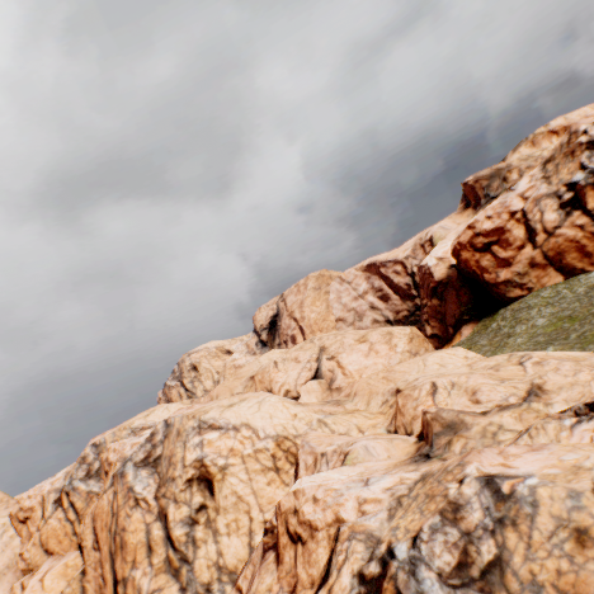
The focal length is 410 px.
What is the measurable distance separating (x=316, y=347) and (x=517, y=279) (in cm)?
2399

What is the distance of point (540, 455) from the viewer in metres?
10.4

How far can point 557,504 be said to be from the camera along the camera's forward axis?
8192 millimetres

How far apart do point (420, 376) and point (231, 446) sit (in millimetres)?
14616

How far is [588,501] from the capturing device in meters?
7.77

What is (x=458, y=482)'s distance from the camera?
10.1 metres

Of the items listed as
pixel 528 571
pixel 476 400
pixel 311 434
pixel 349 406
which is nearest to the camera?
pixel 528 571

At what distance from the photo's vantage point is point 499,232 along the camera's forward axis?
46.9 m

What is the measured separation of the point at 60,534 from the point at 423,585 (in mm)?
43950

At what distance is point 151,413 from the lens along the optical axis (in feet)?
151

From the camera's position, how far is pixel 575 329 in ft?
102

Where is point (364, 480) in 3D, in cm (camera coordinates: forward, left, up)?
(1338, -237, -643)

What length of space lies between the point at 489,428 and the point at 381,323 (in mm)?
59193

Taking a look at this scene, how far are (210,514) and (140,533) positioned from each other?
5.19m

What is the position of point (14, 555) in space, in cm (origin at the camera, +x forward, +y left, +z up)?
(4201, 2966, -2741)

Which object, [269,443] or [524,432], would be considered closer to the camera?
[524,432]

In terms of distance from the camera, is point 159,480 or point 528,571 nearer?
point 528,571

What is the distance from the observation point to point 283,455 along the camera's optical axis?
89.0ft

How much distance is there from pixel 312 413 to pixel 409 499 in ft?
63.8

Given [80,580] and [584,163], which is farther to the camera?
[584,163]

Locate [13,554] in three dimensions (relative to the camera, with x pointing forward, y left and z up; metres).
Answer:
(42.16, 29.88, -27.36)

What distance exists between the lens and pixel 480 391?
22.9 m

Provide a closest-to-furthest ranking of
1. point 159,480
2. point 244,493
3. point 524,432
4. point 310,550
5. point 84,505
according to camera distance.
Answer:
point 310,550 → point 524,432 → point 244,493 → point 159,480 → point 84,505
